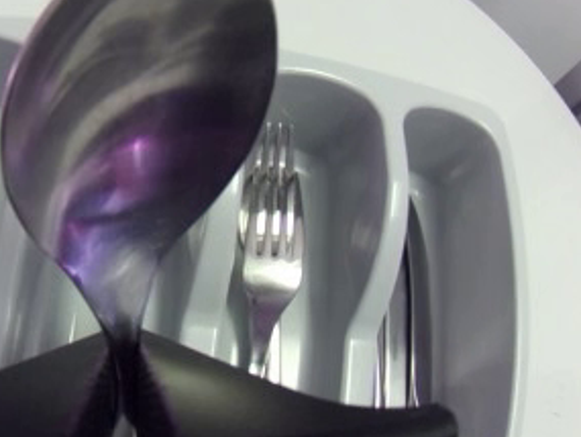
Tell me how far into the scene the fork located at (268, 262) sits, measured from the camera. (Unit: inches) 7.0 inches
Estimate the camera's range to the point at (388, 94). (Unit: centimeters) 18.3 centimeters
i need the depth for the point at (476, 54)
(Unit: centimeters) 31.3 centimeters
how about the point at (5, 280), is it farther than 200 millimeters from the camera no
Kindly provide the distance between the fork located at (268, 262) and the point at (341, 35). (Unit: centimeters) 16.2 centimeters
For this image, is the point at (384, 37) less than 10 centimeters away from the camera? no
